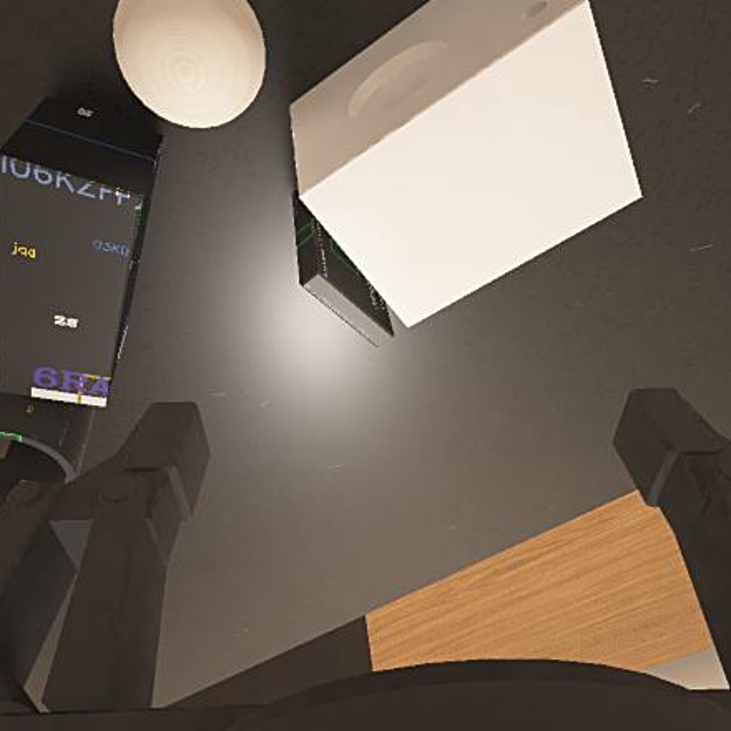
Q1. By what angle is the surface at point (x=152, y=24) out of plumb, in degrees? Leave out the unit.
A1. 53

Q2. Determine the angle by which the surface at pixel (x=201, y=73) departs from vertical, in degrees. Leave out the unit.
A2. 79

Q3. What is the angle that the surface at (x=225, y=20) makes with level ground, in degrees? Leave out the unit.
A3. 50

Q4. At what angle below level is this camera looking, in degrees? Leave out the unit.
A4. 43

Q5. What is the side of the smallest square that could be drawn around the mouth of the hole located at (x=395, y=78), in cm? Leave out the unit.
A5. 3

